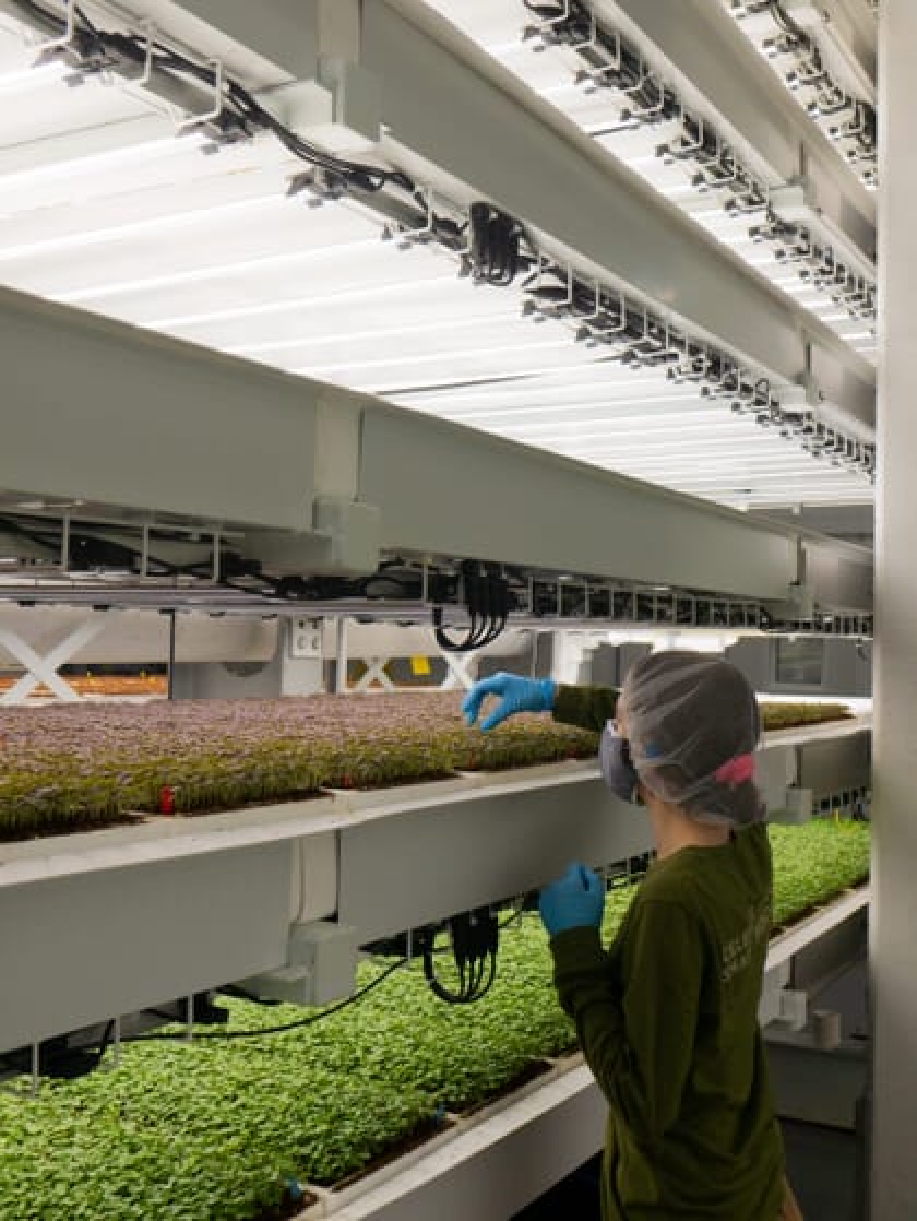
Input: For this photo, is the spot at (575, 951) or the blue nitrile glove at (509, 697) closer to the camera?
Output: the spot at (575, 951)
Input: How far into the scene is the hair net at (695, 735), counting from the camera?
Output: 8.1 ft
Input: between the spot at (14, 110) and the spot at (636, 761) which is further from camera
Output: the spot at (636, 761)
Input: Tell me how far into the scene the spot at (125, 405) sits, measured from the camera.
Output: 5.9 ft
